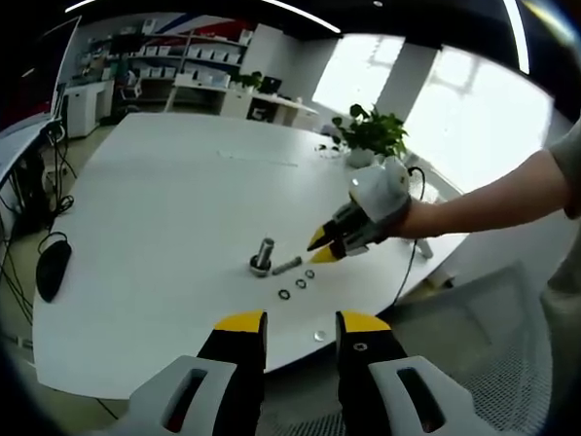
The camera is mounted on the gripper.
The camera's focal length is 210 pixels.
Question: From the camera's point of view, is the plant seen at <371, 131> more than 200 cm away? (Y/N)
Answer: N

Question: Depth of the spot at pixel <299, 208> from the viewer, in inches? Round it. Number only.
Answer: 21

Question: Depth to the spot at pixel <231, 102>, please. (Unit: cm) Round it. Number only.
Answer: 256

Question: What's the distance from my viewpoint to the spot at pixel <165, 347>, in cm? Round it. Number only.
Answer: 18

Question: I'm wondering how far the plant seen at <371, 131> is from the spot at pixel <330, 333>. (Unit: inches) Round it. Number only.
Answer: 37

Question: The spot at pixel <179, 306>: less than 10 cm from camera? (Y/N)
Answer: N

